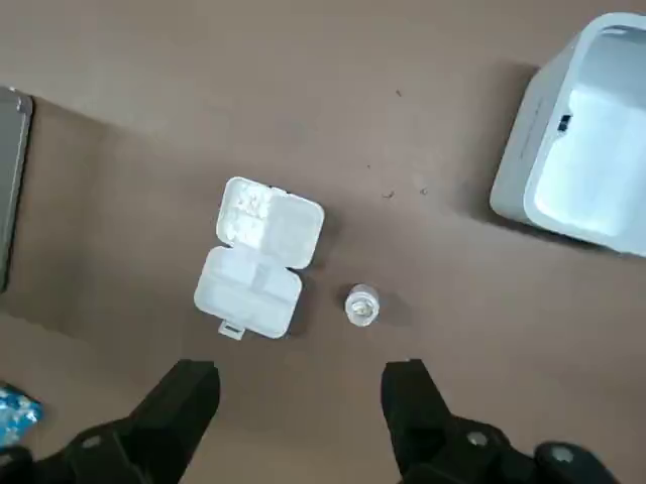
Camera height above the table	41.6 cm
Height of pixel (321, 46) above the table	0.0 cm
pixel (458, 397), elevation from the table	0.0 cm
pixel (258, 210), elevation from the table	1.5 cm
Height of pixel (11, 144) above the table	2.5 cm
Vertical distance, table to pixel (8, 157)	2.5 cm
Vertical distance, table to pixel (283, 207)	2.0 cm
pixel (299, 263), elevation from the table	1.6 cm
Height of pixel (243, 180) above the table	2.3 cm
